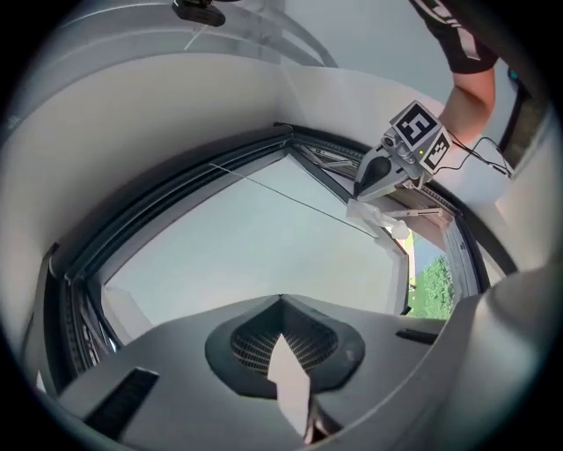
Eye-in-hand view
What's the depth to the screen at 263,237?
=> 35.3cm.
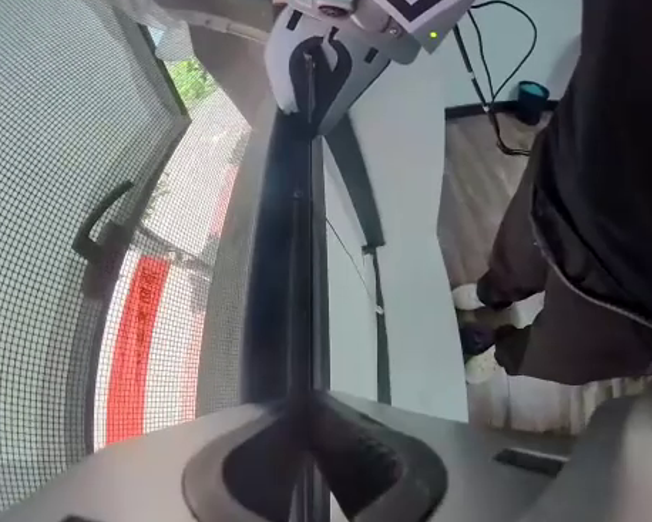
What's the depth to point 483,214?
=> 106.4cm.
